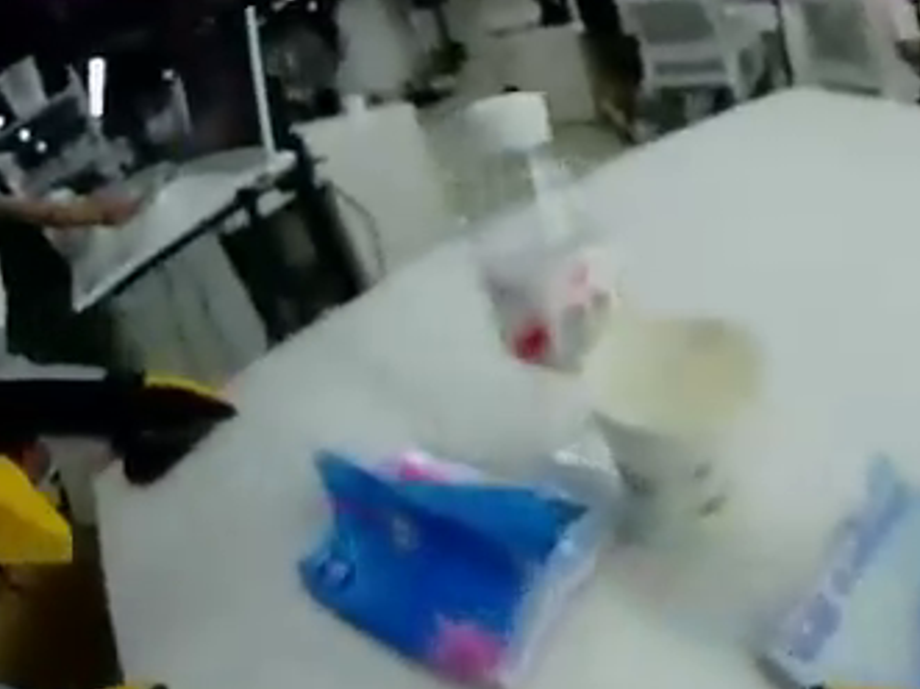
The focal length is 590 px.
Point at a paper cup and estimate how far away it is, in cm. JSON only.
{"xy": [668, 379], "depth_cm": 20.4}
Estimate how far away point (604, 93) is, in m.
3.073
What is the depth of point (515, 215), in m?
0.220
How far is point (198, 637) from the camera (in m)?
0.277
